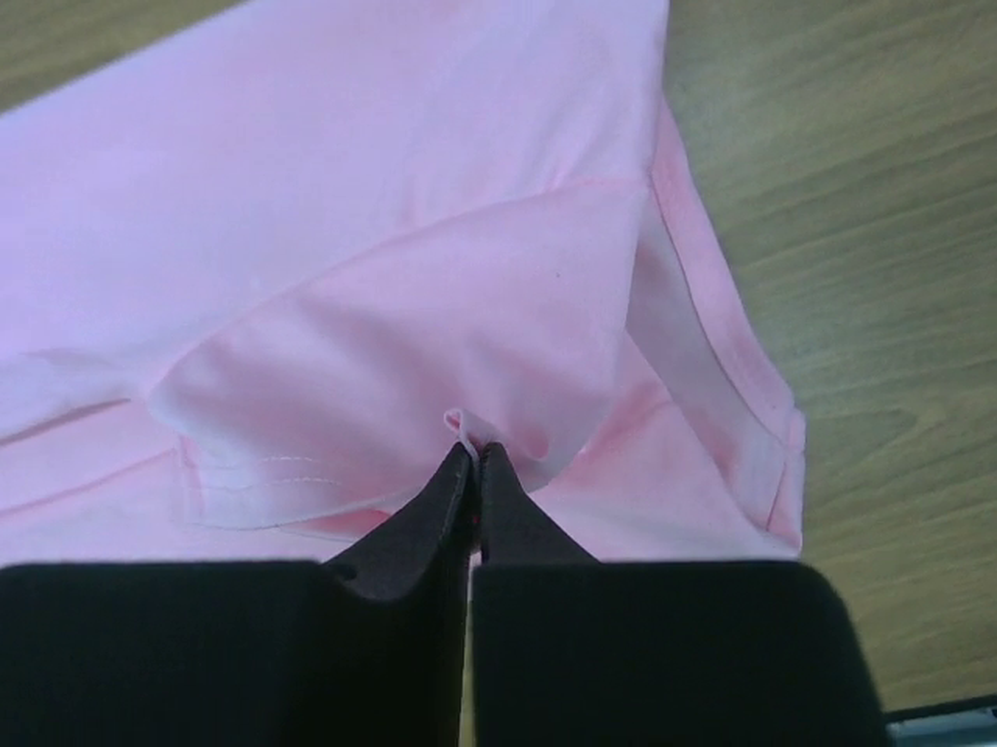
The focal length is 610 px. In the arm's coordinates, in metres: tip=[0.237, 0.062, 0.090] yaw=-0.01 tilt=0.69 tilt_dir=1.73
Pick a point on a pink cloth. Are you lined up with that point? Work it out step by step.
Pink cloth: at (320, 241)
Spot straight below the gripper: (515, 391)
Gap right in the picture ≈ -0.070 m
Gap up in the picture ≈ 0.054 m
Picture right, in the arm's axes = (cos(yaw), sin(yaw)) = (cos(-0.01), sin(-0.01)) = (1.000, -0.010)
Picture up, in the arm's axes = (-sin(yaw), cos(yaw)) = (0.010, 1.000)
Move = gap right × picture right + gap up × picture up = -0.070 × (1.000, -0.010) + 0.054 × (0.010, 1.000) = (-0.069, 0.055) m
Goal = tip + move = (0.237, 0.062) + (-0.069, 0.055) = (0.168, 0.117) m
Distance to move = √((-0.069)² + 0.055²) = 0.088 m
Lined up (within 0.02 m)? 0.088 ≥ 0.02, so no
